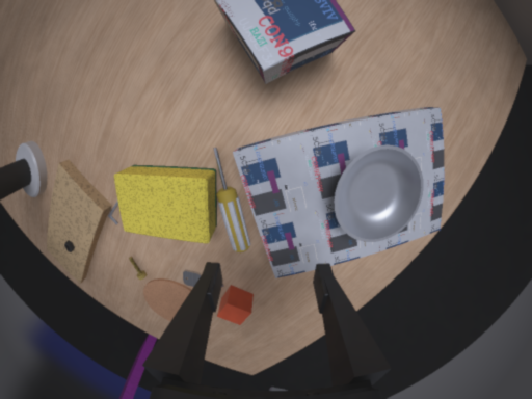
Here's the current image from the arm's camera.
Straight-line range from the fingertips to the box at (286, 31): 158 millimetres.
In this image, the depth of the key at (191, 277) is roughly 258 millimetres.
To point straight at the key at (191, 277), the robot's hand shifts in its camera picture down.
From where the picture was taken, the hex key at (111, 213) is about 226 millimetres away.
